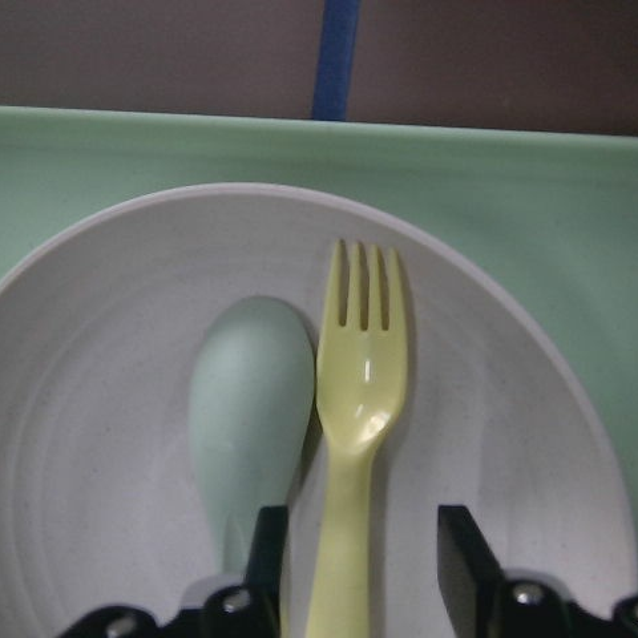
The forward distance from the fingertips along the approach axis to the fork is 1.1 cm.
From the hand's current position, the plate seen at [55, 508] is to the left.
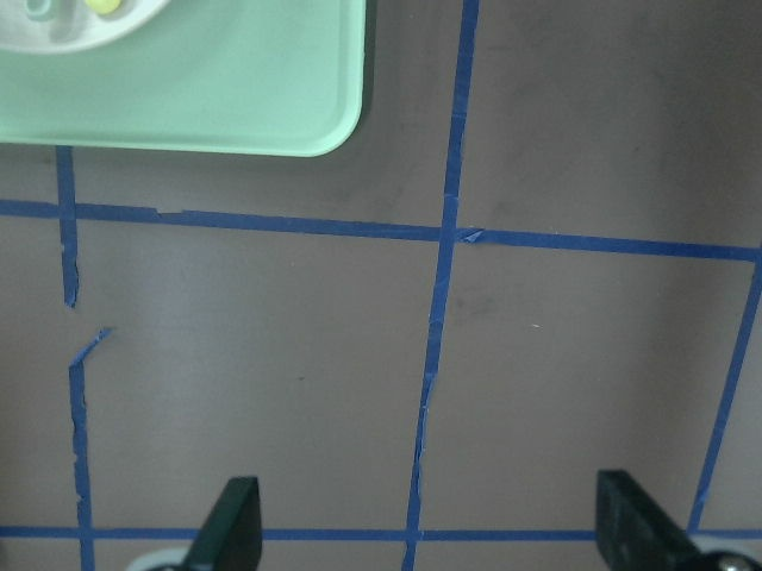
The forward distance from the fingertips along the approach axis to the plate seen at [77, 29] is 17.3 cm.
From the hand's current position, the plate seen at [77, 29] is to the left.
